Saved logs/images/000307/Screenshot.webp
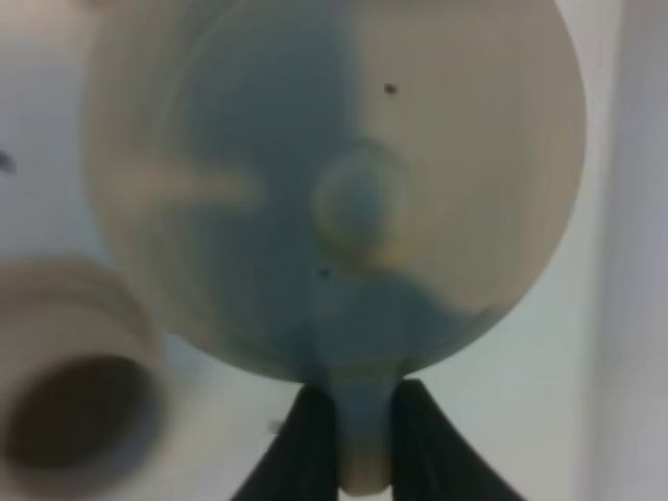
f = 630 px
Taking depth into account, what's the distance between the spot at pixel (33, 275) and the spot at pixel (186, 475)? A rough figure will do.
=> They're about 10 centimetres apart.
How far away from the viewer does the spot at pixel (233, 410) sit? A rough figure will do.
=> The camera is 25 centimetres from the spot at pixel (233, 410).
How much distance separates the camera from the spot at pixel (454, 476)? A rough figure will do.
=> Roughly 8 centimetres.
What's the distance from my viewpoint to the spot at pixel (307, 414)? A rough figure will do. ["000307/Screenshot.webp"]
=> Its depth is about 10 centimetres.
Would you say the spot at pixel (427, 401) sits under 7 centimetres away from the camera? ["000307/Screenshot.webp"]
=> Nope
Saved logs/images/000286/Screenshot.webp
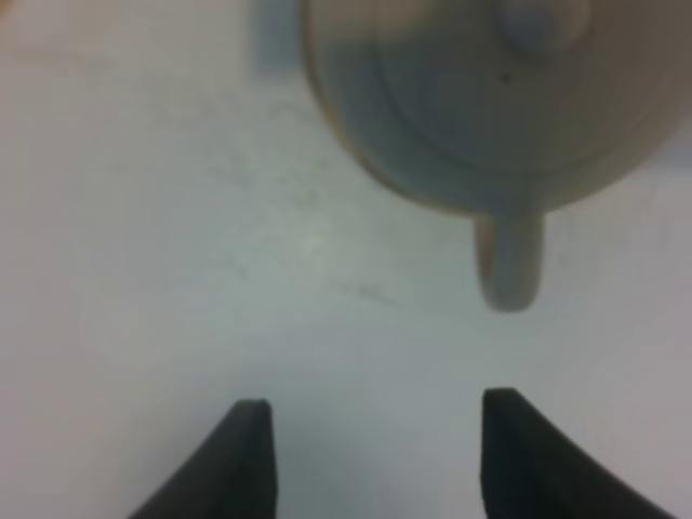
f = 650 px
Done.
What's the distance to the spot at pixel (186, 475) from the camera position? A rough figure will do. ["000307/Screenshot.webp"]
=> 25 centimetres or so.
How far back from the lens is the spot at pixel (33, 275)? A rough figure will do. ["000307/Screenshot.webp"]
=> Approximately 21 centimetres.
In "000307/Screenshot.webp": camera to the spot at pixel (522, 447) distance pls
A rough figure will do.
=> Looks like 39 centimetres.
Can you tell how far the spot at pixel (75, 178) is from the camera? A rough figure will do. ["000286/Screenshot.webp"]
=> About 22 centimetres from the camera.
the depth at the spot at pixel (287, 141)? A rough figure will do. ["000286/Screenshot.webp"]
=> The spot at pixel (287, 141) sits about 20 centimetres away.
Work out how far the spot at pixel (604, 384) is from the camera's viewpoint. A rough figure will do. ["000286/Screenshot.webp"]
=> It's about 22 centimetres away.
